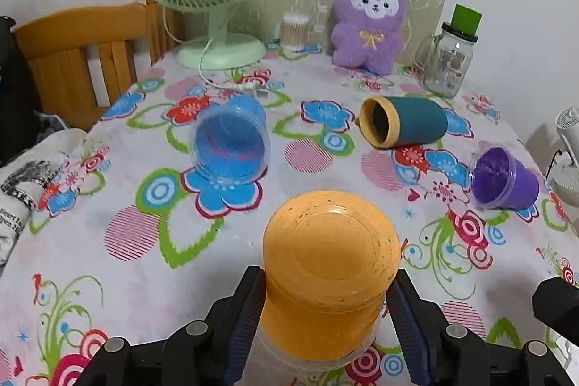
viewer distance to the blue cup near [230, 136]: 0.296 metres
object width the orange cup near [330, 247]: 0.044 metres
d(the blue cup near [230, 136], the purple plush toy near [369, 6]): 0.361 metres
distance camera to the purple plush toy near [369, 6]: 0.437 metres
